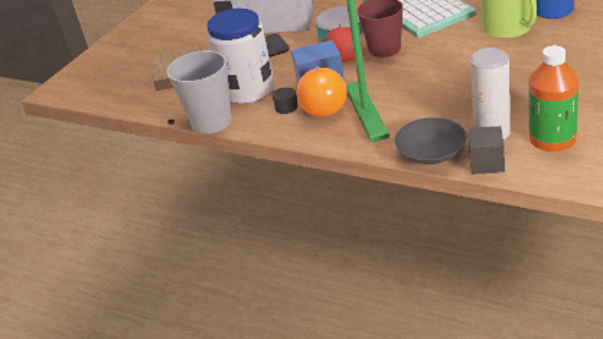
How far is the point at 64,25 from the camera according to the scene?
2.619 metres

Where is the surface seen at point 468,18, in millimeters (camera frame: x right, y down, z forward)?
(302, -274, 1526)

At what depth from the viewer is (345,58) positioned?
1448mm

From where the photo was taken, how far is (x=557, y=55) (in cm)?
112.0

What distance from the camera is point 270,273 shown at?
1.966m

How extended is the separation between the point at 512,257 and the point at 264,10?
0.784 metres

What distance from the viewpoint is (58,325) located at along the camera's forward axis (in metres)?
1.951

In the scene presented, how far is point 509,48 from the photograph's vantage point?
56.18 inches

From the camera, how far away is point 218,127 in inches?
53.59

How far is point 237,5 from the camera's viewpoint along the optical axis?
1570 millimetres

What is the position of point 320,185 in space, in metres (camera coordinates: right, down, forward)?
(0.051, 0.040, 2.188)

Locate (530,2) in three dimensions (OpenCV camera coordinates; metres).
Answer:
(0.379, -0.278, 1.388)

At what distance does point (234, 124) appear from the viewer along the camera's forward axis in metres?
1.374
